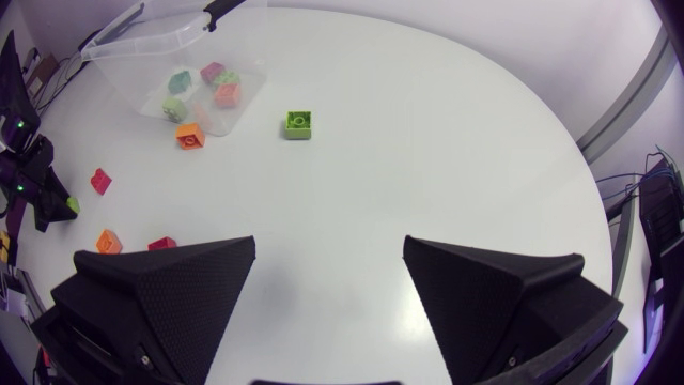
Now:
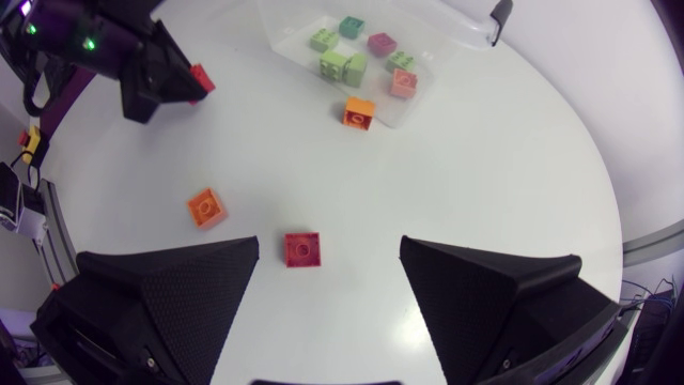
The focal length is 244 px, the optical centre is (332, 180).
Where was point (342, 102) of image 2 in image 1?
[186, 132]
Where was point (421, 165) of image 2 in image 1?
[252, 156]
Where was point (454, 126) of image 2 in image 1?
[286, 110]
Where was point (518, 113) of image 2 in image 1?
[370, 70]
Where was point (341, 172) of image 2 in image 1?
[186, 187]
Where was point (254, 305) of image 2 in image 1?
hidden
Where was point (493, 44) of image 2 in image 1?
[211, 29]
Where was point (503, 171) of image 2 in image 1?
[352, 128]
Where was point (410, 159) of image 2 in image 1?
[242, 155]
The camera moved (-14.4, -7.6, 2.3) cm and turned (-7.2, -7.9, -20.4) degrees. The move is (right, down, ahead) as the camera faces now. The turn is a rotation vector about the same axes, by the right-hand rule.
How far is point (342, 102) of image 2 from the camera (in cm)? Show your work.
Same point in image 1: (186, 132)
Lens distortion: too large to triangulate
Depth by eye ≈ 29.9 cm
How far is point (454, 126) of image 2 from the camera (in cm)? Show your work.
Same point in image 1: (286, 110)
Lens distortion: too large to triangulate
Depth by eye ≈ 30.0 cm
